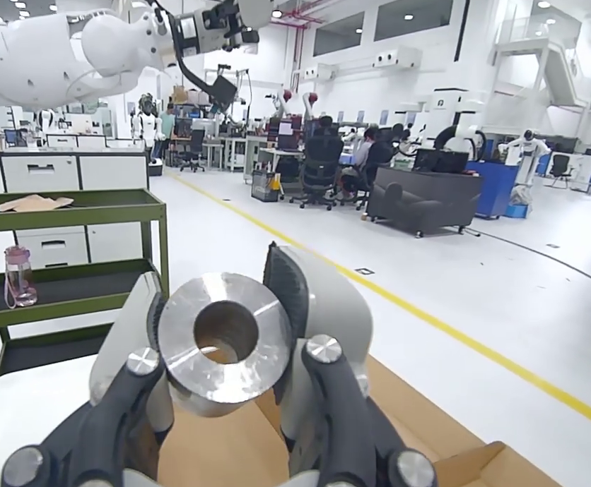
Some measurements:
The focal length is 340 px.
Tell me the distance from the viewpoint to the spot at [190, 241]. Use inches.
Approximately 112.6 inches
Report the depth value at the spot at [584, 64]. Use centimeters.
Approximately 472.2 centimeters
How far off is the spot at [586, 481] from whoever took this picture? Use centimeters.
Approximately 109.1 centimeters
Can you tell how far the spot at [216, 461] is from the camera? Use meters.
Approximately 0.422 meters
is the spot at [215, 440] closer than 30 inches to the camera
Yes
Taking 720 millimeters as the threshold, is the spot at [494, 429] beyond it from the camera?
Yes
